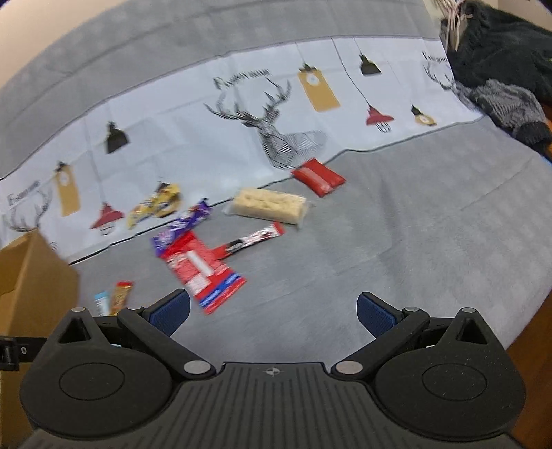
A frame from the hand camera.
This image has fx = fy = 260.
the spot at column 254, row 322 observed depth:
10.9 inches.
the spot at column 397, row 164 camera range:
16.4 inches.
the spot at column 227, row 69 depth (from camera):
18.0 inches.
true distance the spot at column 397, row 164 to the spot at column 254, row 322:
14.1 inches.
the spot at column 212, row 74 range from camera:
17.8 inches.
